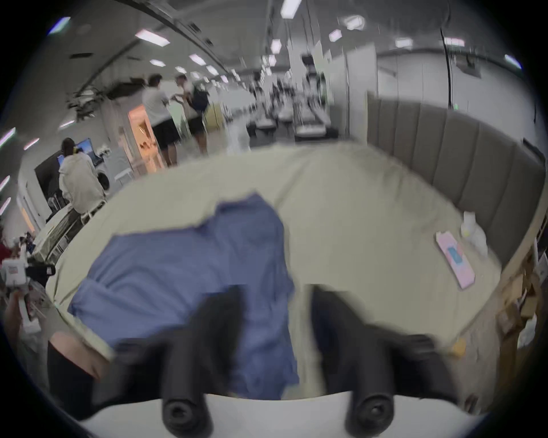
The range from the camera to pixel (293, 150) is 97.3 cm.
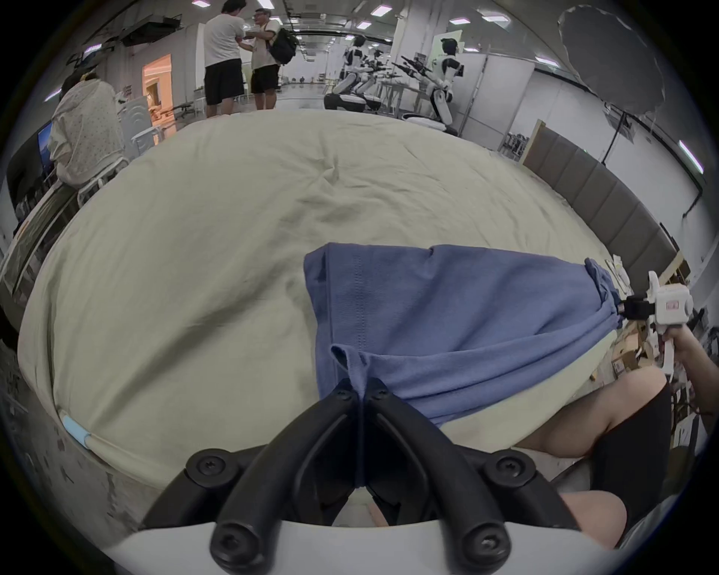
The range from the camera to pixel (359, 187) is 25.8 cm.
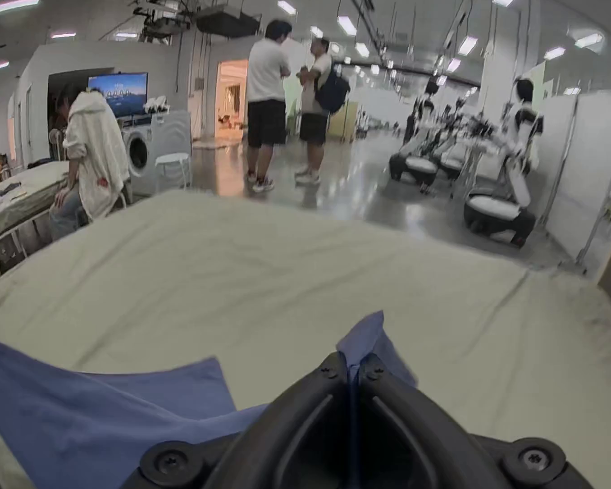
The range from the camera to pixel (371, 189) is 309.7 cm.
